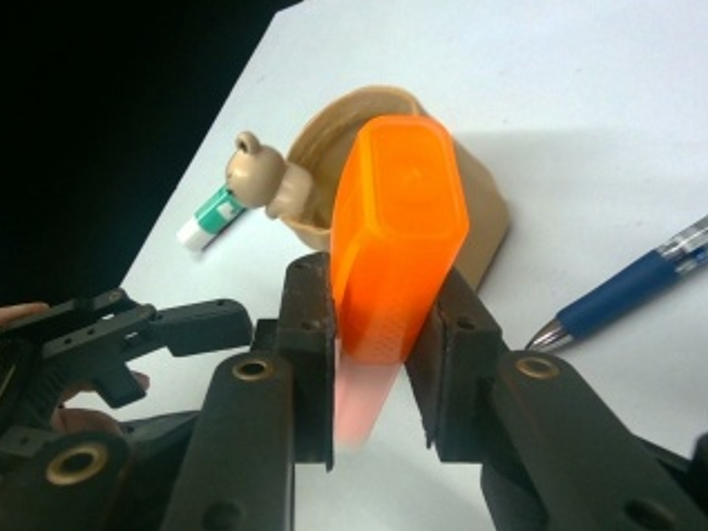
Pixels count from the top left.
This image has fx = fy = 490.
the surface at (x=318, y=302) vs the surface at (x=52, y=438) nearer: the surface at (x=318, y=302)
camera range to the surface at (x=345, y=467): 21.8 centimetres
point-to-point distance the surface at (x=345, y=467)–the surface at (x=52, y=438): 11.9 centimetres
